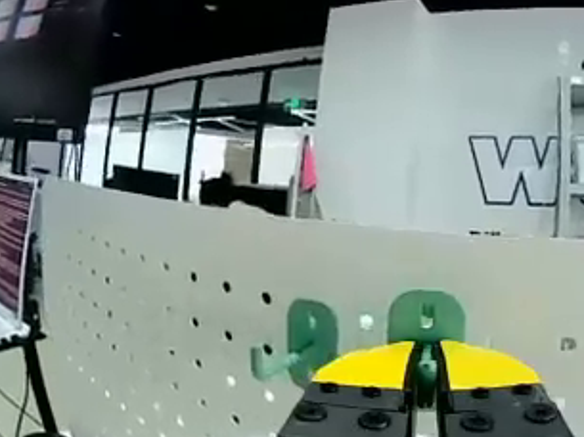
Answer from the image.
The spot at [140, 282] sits 24.9 cm from the camera.
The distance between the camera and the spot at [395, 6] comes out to 257.2 cm.
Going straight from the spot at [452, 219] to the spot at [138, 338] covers 246.5 cm.
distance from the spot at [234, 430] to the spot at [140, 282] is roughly 10.5 cm
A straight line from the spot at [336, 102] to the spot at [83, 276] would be 268.6 cm long.
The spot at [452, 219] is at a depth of 244.7 cm.
